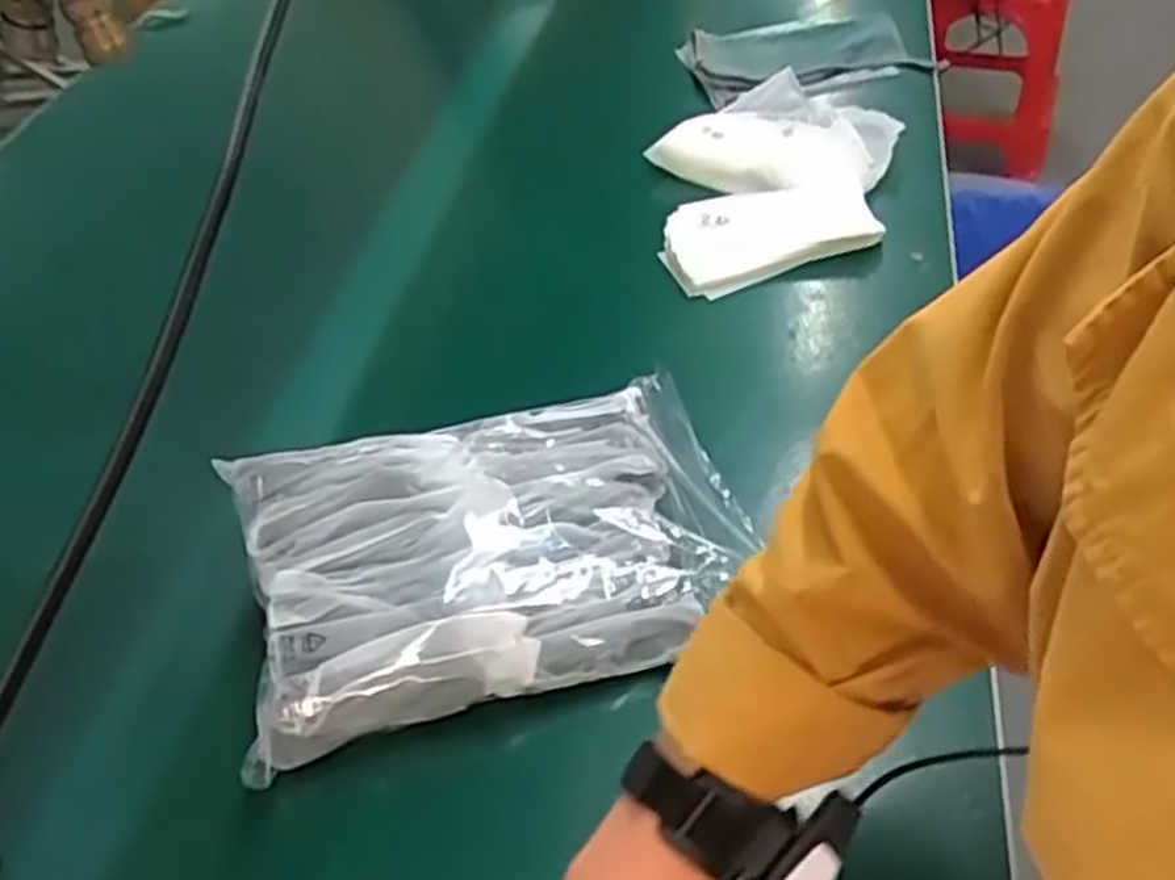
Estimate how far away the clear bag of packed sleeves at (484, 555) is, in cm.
64.0
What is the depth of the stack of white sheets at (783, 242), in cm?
87.4
